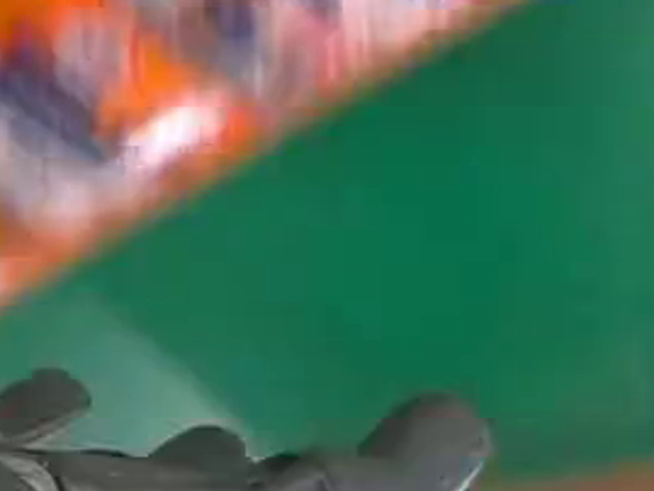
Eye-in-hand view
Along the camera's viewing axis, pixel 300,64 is 7.5 inches out.
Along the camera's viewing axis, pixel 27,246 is 8.3 inches out.
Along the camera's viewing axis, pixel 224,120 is 7.7 inches out.
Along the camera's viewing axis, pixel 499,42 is 11.7 inches out.
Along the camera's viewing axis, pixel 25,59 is 7.0 inches out.
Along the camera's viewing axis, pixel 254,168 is 12.8 inches out.
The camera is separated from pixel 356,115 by 12.3 inches.
